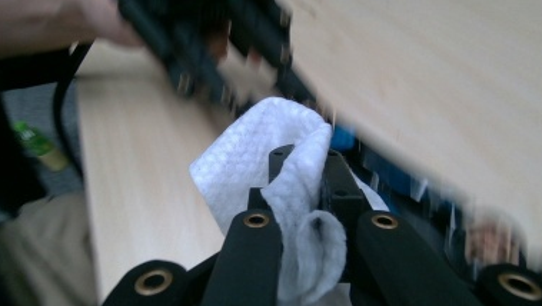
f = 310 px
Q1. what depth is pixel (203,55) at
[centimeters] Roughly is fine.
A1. 16 cm

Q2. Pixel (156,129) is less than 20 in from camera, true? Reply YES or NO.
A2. YES

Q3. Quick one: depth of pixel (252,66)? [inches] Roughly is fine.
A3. 12 in

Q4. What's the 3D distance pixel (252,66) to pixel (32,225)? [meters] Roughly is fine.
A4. 0.26 m

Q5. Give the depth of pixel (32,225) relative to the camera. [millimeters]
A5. 299 mm

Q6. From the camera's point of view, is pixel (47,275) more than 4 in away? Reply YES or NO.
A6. YES

